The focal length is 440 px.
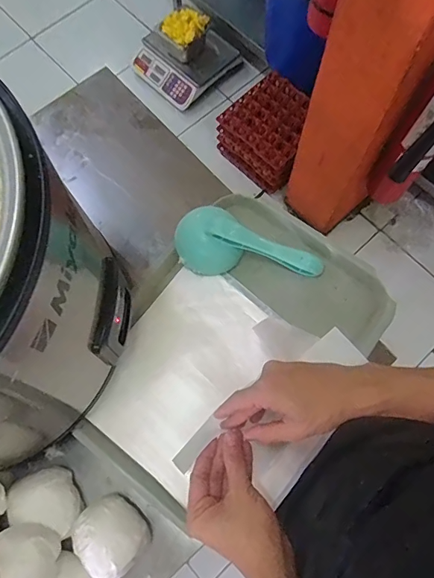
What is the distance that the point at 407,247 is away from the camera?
5.082 feet

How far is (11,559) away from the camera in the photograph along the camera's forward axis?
457 millimetres

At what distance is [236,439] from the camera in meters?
0.465

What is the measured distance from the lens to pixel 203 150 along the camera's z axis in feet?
5.670

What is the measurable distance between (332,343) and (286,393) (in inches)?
5.90

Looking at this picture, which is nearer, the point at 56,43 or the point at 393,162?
the point at 393,162

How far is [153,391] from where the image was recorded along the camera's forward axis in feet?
1.867

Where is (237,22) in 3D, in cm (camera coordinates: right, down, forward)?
(8.5, -110.6, 181.1)

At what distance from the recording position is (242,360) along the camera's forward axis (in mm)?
570

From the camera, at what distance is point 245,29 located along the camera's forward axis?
71.48 inches

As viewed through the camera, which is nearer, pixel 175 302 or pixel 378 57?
pixel 175 302

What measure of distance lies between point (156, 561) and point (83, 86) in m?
0.718

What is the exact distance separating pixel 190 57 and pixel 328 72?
82.9 centimetres

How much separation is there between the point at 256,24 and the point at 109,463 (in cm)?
181.6

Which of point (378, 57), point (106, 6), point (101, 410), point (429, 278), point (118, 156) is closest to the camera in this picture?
point (101, 410)

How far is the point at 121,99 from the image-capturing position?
0.723 metres

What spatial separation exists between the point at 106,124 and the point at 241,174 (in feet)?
3.268

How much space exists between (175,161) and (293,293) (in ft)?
0.919

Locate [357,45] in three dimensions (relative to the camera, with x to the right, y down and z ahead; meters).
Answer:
(0.289, -0.501, 0.898)

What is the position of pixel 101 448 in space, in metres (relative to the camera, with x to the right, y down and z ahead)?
(-0.145, 0.200, 0.547)

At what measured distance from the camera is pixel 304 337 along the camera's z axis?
1.742 ft

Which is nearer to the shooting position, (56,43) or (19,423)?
(19,423)

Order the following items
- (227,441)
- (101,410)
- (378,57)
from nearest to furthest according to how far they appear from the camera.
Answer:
(227,441), (101,410), (378,57)
